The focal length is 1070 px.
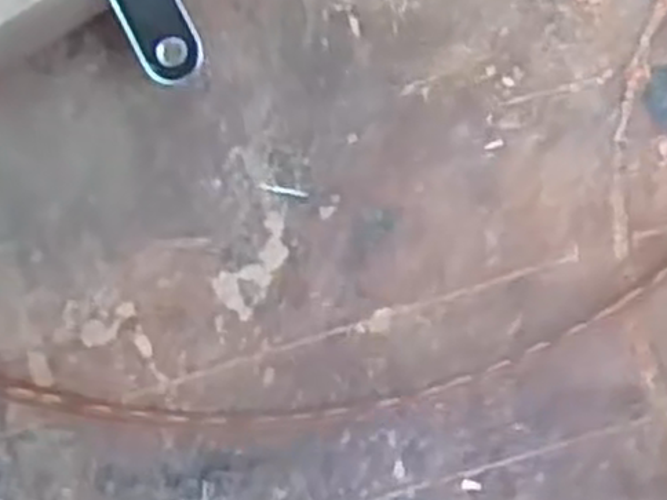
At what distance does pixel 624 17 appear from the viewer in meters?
0.30

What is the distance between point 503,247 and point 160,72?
0.11m

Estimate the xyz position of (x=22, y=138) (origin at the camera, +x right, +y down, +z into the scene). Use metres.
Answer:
(-0.094, -0.034, 0.328)

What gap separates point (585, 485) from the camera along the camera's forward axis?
318mm

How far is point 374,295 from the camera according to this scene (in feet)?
1.05

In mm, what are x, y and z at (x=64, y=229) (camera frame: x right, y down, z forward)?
(-81, -6, 327)

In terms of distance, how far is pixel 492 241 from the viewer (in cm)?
31.3

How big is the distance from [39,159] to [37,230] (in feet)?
0.07

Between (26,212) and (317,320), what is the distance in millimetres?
94

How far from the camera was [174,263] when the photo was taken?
324 mm

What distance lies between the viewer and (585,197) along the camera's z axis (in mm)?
309

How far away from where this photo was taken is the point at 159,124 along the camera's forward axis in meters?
0.32

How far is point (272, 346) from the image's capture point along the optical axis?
32.4cm

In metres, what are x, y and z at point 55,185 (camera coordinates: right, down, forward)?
(-0.084, -0.020, 0.328)

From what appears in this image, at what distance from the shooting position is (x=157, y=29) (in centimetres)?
28.0

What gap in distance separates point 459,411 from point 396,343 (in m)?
0.03

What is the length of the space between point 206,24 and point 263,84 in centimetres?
2.5

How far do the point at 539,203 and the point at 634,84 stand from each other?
0.143 feet
